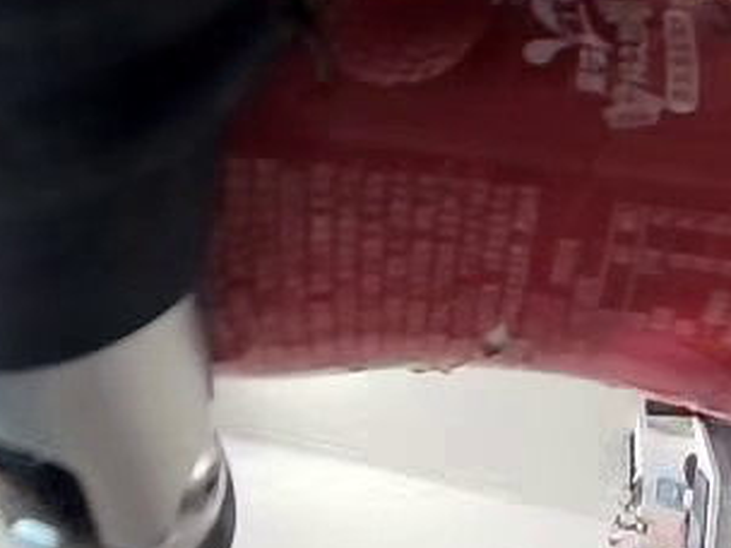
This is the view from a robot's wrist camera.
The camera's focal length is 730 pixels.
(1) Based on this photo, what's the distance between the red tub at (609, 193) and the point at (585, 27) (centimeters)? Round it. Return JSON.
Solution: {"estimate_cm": 2}
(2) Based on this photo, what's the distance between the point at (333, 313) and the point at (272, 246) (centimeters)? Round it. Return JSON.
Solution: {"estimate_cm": 1}
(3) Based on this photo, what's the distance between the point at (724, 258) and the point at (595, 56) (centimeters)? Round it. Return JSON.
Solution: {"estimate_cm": 3}
